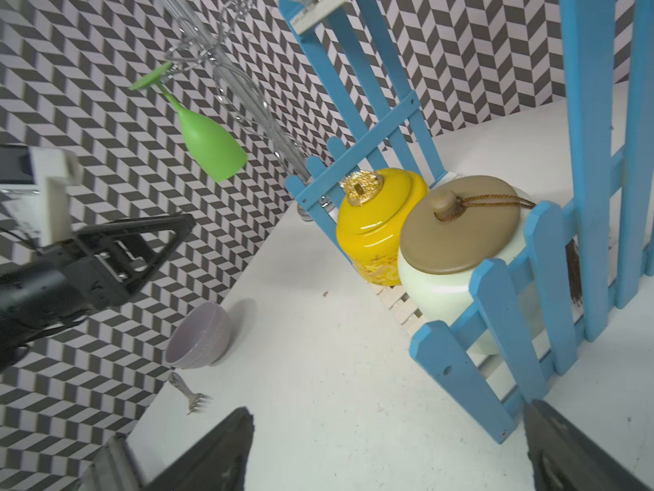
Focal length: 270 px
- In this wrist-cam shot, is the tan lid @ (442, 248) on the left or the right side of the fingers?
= right
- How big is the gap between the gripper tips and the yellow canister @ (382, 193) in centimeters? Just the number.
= 24.0
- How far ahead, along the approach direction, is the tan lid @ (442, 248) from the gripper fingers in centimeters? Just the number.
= 12.6
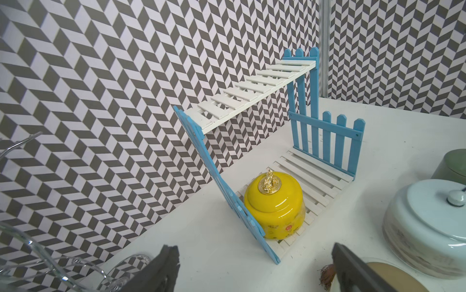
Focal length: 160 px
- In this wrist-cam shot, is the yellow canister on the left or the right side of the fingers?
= right
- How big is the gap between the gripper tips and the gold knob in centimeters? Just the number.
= 24.8
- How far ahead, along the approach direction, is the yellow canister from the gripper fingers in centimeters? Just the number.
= 19.1
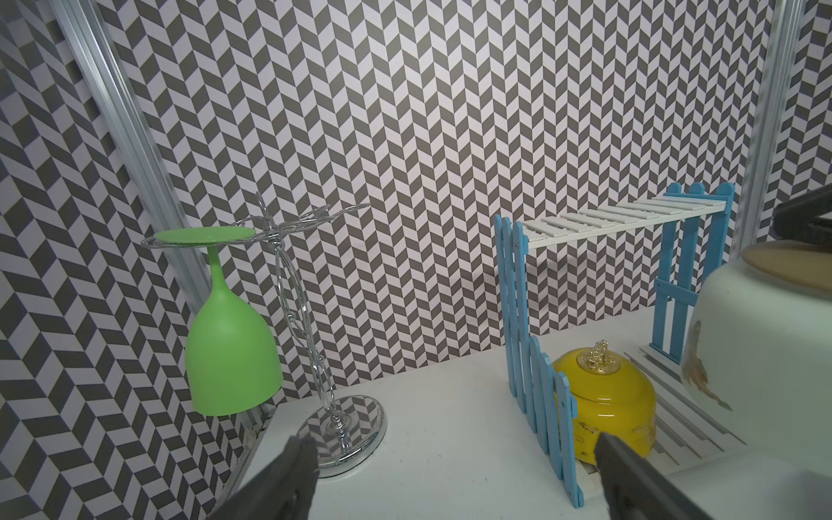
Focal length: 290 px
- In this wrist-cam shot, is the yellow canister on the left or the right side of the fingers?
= right
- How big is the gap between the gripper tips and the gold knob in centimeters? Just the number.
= 33.2
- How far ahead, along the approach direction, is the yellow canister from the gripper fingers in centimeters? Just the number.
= 18.7
